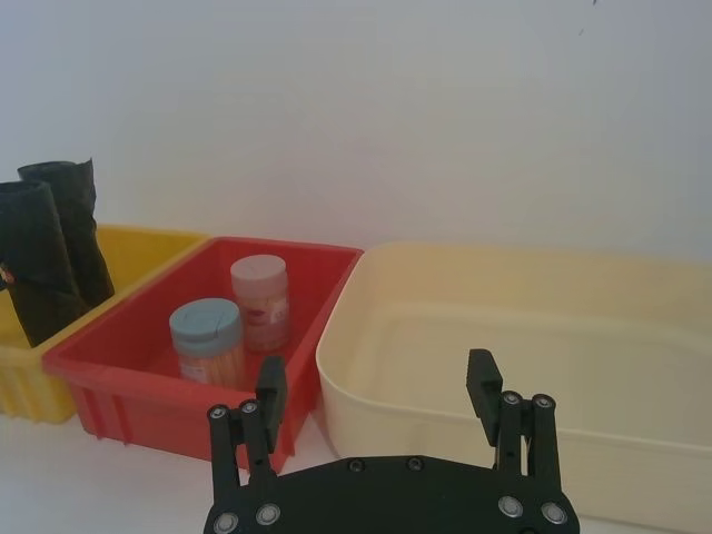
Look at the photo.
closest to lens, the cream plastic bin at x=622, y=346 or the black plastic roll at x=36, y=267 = The black plastic roll.
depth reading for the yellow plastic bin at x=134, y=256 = 53.4 centimeters.
